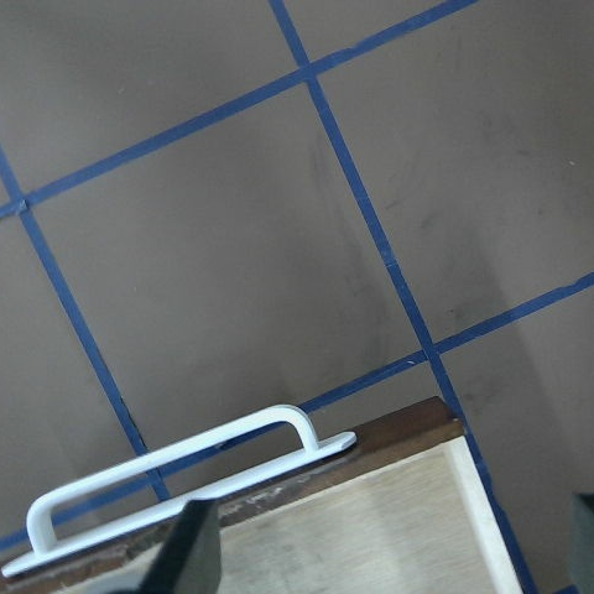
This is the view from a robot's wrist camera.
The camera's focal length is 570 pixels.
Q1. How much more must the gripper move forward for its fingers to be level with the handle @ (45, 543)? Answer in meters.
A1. 0.138

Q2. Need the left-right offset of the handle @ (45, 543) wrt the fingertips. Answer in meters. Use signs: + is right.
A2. -0.174

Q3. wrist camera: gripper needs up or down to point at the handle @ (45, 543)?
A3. down

